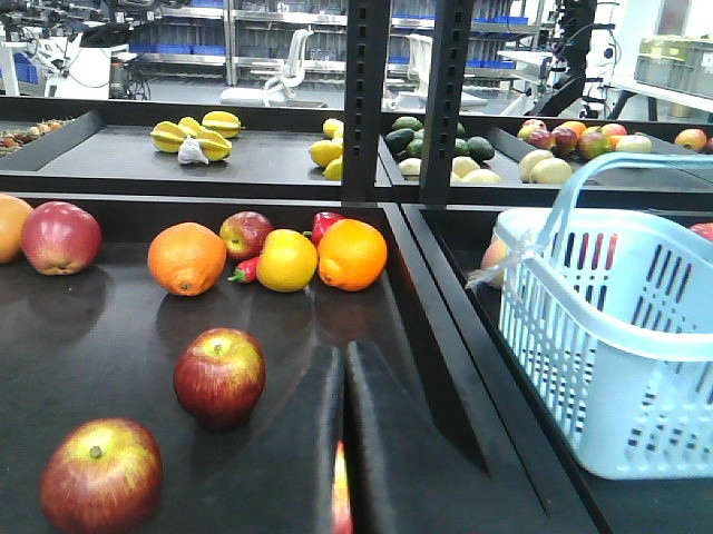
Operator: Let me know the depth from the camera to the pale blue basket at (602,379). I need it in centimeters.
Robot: Estimated at 42.4 centimeters.
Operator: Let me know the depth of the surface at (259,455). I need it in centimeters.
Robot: Estimated at 7.5 centimeters.
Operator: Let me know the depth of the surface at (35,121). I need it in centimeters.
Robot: Estimated at 156.6 centimeters.
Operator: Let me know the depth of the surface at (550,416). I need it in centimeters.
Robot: Estimated at 50.0 centimeters.
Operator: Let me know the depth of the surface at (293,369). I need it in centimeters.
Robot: Estimated at 57.5 centimeters.
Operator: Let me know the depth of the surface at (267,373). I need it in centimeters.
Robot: Estimated at 57.0 centimeters.
